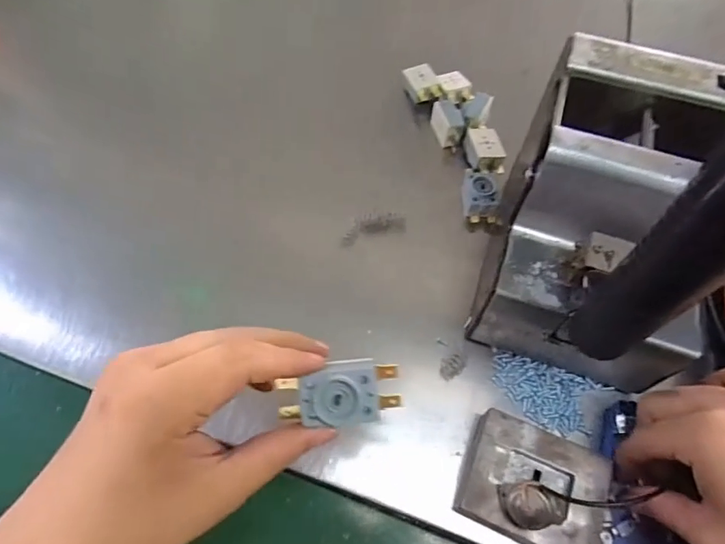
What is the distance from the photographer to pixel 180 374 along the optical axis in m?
0.183

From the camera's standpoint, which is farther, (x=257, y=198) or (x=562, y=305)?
(x=257, y=198)

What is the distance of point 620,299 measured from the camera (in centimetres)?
23.3

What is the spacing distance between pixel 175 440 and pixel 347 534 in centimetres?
17.8

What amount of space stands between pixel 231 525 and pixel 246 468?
0.137 meters

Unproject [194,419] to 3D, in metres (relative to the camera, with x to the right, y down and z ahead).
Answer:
(-0.065, 0.057, 0.185)

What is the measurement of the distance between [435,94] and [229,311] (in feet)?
2.901

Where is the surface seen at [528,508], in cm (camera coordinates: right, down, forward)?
(9.1, 13.0, 26.3)

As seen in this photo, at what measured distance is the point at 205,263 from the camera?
120.7 cm

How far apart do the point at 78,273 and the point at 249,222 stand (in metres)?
0.397

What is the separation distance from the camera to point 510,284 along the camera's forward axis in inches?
11.55

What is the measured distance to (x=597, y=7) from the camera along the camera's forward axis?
0.524 metres

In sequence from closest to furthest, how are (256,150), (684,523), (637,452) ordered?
1. (684,523)
2. (637,452)
3. (256,150)

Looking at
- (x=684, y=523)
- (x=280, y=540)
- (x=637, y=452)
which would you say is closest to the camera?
(x=684, y=523)

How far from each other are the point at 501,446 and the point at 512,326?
0.252 ft

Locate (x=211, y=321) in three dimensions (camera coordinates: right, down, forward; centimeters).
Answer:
(-38.2, 12.5, 120.6)

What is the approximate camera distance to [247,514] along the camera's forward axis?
318mm

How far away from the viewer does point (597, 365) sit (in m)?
0.337

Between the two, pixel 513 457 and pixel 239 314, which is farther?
pixel 239 314

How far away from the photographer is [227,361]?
0.190 m

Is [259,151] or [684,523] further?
[259,151]

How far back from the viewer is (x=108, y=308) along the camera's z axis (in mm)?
1135

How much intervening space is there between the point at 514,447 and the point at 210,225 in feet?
3.387
